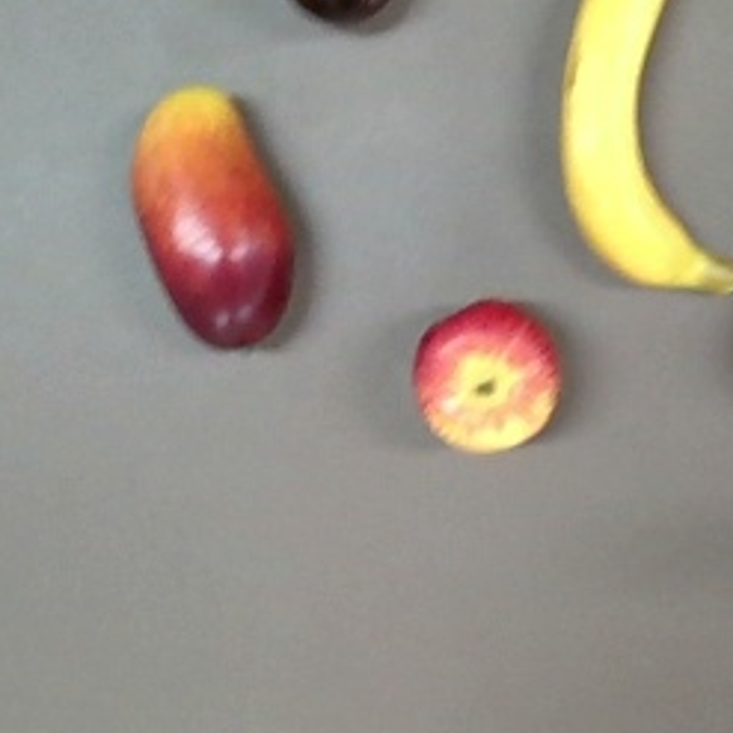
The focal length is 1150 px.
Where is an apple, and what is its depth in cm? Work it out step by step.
Location: (488, 375)
Edge pixels: (488, 301), (488, 452)
Size in pixels = 452 - 301 = 151 px
Physical size ≈ 7.0 cm
Depth = focal length × physical size / size in pixels = 1150 × 7.0 / 151 = 53.3 cm
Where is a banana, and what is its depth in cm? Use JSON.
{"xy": [609, 93], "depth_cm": 52.6}
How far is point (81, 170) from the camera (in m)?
0.572
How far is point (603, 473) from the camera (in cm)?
60.2
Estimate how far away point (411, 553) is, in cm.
61.3
